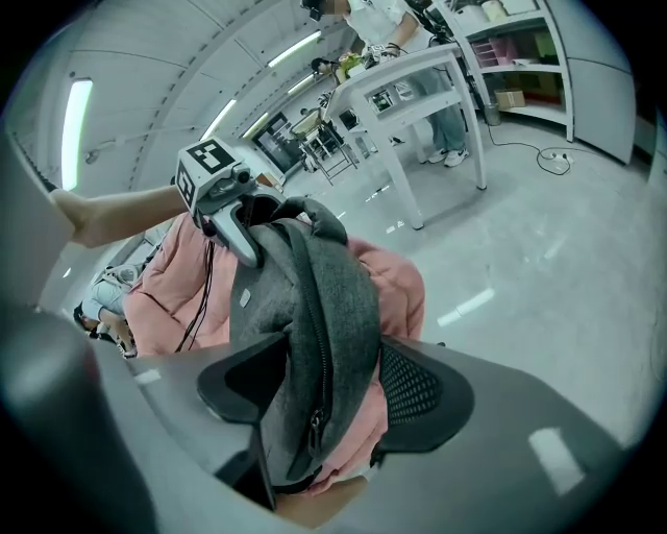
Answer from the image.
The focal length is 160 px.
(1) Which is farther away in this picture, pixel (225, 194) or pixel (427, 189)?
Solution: pixel (427, 189)
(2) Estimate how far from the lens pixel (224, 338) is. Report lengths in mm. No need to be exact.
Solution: 405
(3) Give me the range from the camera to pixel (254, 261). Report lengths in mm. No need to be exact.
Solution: 173
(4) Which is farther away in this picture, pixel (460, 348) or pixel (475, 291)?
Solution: pixel (475, 291)
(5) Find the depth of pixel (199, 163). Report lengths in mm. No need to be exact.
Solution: 153
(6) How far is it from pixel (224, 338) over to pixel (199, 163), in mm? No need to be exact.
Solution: 478
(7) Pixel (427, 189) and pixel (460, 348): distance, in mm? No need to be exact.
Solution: 1034
